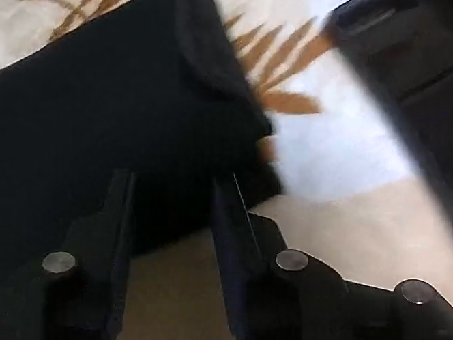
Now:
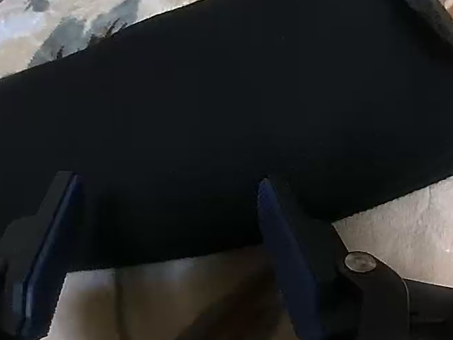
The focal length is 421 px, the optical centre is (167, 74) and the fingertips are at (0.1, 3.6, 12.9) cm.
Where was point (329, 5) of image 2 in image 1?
[126, 61]
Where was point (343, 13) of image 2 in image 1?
[137, 70]
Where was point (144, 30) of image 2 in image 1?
out of view
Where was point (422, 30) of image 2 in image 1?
[196, 80]
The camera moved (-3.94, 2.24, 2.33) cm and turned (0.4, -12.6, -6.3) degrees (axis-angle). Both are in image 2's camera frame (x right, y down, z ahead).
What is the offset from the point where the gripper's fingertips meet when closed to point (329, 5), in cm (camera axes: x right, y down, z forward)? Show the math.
In image 1: (126, 61)
Lens distortion: too large to triangulate
Depth by eye ≈ 15.4 cm
Right of the camera ≈ 6.3 cm
Down from the camera ≈ -2.7 cm
From the fingertips = (right, down, depth) − fingertips = (6.3, -2.7, 15.4) − (0.1, 3.6, 12.9) = (6.2, -6.3, 2.5) cm
Between the fingers? no
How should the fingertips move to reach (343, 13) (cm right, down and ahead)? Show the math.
In image 1: (137, 70)
Lens distortion: too large to triangulate
Depth by eye ≈ 14.7 cm
Right of the camera ≈ 6.6 cm
Down from the camera ≈ -2.3 cm
From the fingertips = (right, down, depth) − fingertips = (6.6, -2.3, 14.7) − (0.1, 3.6, 12.9) = (6.5, -5.9, 1.8) cm
Between the fingers? no
